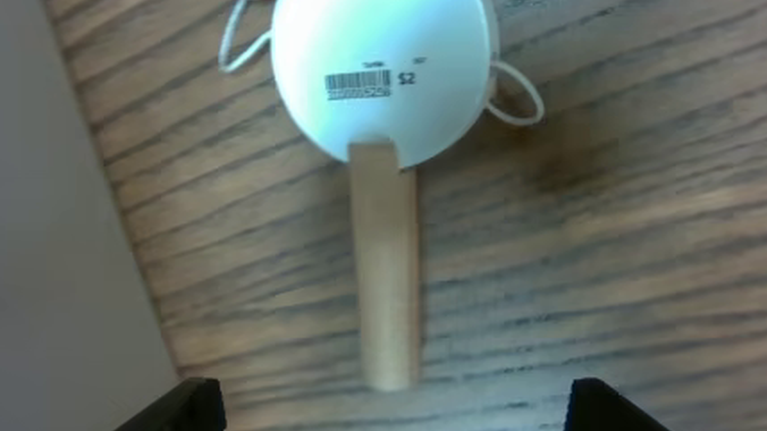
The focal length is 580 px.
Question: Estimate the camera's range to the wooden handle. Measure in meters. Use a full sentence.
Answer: Relative to the camera, the wooden handle sits at a depth of 0.126m.

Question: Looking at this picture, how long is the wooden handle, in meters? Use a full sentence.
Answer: The longest side of the wooden handle is approximately 0.058m.

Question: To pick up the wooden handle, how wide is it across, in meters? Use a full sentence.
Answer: To grasp the wooden handle, the gripper must open about 0.014m.

